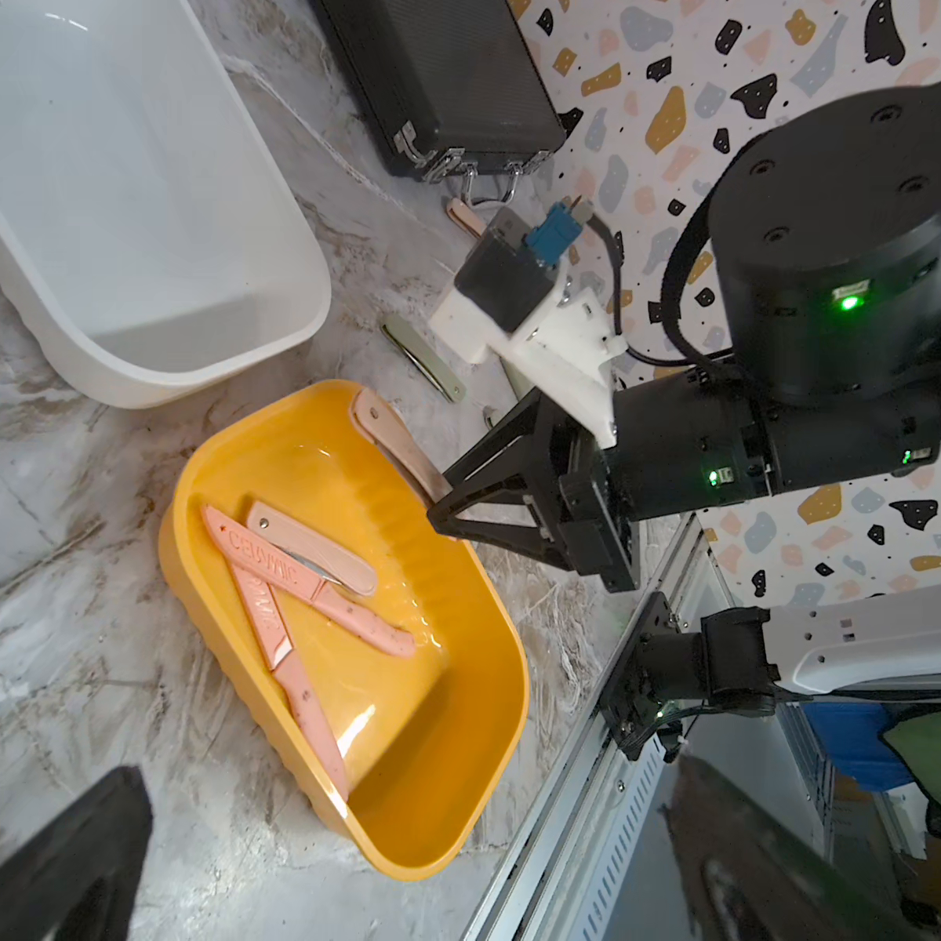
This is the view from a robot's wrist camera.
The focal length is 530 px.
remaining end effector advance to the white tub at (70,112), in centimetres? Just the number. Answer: 30.1
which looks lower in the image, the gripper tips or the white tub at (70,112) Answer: the gripper tips
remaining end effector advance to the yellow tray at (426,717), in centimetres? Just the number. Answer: 19.4
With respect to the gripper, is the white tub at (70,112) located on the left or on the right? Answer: left
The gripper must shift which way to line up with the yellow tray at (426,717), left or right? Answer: right
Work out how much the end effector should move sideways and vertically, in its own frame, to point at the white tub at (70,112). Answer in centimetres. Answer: 19.5 to the left, then 13.2 up
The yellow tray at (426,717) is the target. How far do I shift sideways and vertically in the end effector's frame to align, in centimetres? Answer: 1.1 to the right, then 20.4 down
